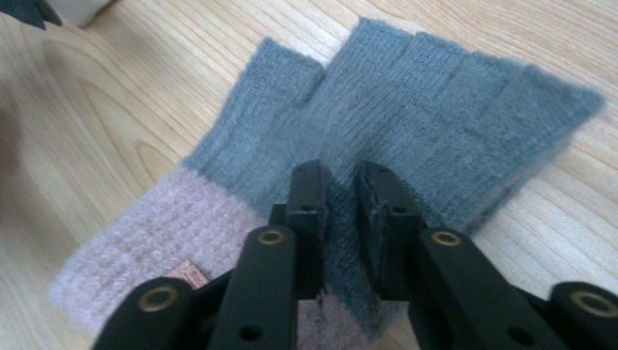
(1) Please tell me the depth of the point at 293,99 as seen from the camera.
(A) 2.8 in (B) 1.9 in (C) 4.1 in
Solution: C
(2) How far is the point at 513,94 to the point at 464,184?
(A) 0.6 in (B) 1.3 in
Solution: B
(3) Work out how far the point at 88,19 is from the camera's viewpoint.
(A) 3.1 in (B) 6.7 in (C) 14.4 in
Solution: B
